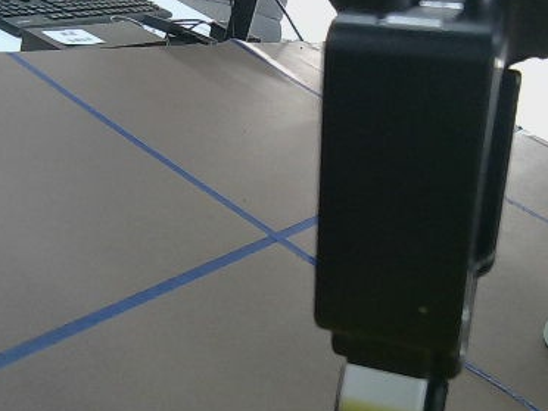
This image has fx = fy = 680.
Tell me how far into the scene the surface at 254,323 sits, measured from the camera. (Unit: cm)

51 centimetres, roughly.

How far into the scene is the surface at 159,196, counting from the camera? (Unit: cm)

Somewhere near 62 centimetres.

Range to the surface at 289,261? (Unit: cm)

The camera is 59 centimetres from the surface at 289,261.

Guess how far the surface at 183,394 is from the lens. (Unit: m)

Looks like 0.42 metres.

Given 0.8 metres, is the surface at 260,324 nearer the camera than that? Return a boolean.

True

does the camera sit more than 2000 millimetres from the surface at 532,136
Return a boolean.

False

